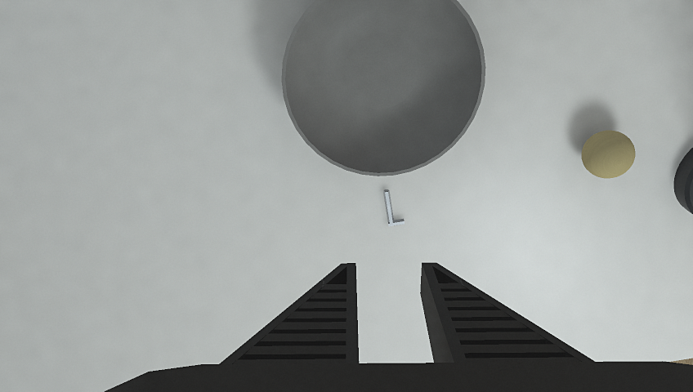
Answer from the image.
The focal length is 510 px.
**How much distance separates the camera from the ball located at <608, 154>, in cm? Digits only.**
43

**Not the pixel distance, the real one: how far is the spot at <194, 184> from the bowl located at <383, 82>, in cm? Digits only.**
20

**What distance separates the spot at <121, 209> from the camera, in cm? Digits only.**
50

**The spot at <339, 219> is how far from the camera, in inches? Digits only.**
20

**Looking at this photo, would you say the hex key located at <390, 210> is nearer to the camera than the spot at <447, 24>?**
no

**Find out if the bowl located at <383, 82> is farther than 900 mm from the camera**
no

